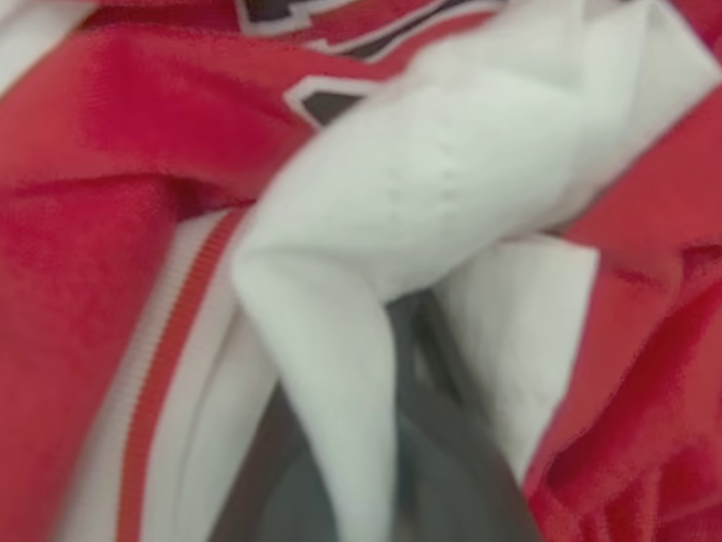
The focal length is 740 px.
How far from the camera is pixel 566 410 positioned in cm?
8.3

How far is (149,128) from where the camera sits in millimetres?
96

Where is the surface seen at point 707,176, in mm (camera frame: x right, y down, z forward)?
(38, -10, 81)

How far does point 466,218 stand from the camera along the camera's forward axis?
8.0 centimetres

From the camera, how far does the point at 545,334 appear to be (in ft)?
0.270

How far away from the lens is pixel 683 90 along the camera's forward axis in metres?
0.080

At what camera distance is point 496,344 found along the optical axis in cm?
8.4

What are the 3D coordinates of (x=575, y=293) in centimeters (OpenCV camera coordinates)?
(2.4, 0.2, 8.1)

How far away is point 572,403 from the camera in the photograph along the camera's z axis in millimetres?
83

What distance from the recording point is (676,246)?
0.268ft

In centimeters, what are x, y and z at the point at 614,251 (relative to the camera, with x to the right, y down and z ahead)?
(2.8, -0.2, 8.1)

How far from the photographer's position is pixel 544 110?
3.04 inches
